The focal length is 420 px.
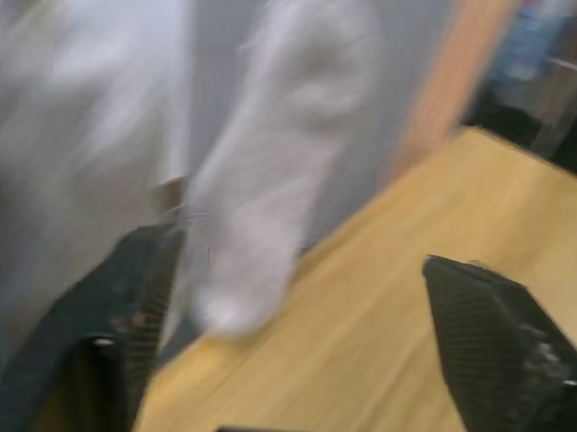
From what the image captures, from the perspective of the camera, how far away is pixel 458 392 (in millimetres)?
88

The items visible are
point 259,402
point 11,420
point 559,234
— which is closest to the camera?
point 11,420

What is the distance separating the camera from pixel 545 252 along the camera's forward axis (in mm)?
423

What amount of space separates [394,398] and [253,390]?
9.4 cm

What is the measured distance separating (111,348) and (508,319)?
0.067m

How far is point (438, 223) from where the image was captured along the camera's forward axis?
43.3 centimetres

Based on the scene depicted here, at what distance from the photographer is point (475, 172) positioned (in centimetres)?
52.2

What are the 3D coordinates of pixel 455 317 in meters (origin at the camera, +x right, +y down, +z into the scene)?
(0.036, 0.022, 0.093)

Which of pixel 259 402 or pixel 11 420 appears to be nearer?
pixel 11 420

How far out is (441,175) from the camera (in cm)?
50.6

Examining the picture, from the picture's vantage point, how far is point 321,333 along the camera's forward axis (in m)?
0.311

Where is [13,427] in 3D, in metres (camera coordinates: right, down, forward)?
(-0.039, 0.030, 0.058)

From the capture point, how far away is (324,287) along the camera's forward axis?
344mm

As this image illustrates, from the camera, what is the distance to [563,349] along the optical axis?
2.76 inches

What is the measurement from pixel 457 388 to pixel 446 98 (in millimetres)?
537

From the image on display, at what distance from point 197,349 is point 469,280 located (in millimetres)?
235

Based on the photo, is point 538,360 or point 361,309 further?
point 361,309

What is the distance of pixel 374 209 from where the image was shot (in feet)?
1.427

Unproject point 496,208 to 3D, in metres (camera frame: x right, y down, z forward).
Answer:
(0.223, -0.008, 0.468)

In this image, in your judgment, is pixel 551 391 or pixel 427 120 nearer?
pixel 551 391

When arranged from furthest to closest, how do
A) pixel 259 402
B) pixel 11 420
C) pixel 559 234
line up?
pixel 559 234 > pixel 259 402 > pixel 11 420

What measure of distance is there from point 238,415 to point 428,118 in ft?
1.565
